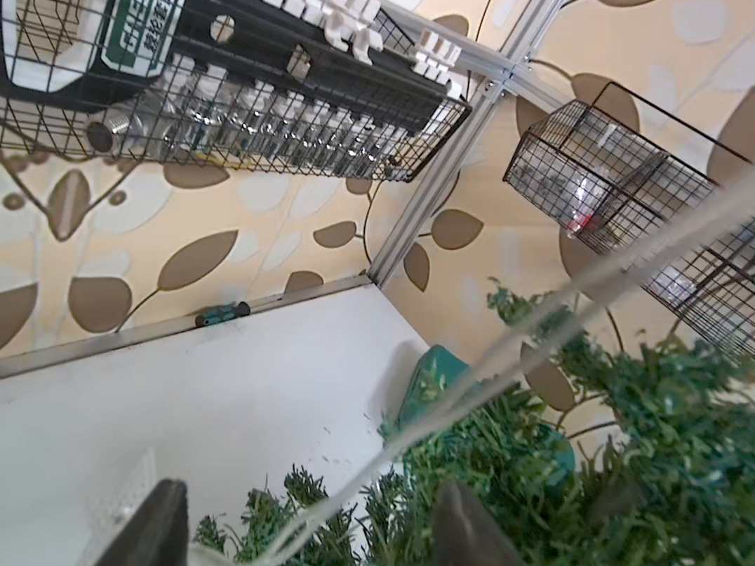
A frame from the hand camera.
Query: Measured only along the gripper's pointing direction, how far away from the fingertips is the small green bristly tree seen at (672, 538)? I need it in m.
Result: Approximately 0.027 metres.
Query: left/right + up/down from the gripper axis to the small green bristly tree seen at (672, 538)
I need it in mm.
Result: It's 110 millimetres to the right and 54 millimetres down in the gripper's frame.
